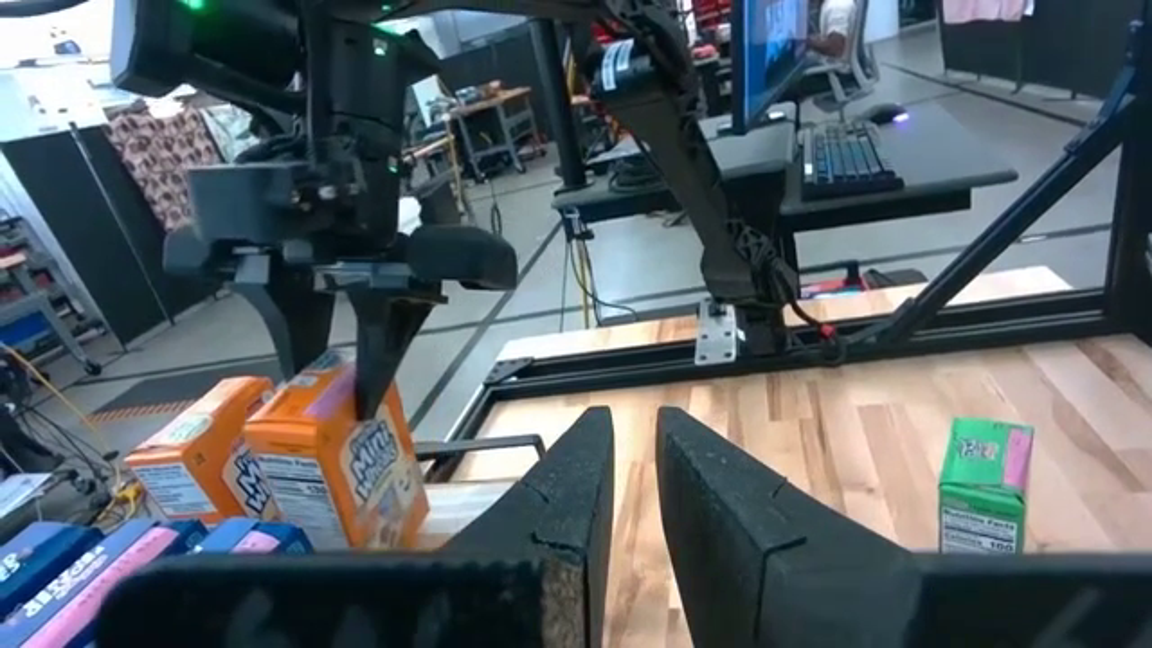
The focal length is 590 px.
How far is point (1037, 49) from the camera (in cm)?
439.5
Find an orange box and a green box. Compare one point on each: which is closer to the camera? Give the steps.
Orange box: pixel (337, 459), depth: about 29.1 cm
Green box: pixel (990, 443), depth: about 35.1 cm
Comparison: 29.1 < 35.1
Closer to the camera: orange box
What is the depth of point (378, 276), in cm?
28.8
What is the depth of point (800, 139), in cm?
130.6
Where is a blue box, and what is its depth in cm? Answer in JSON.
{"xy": [38, 555], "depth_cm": 24.2}
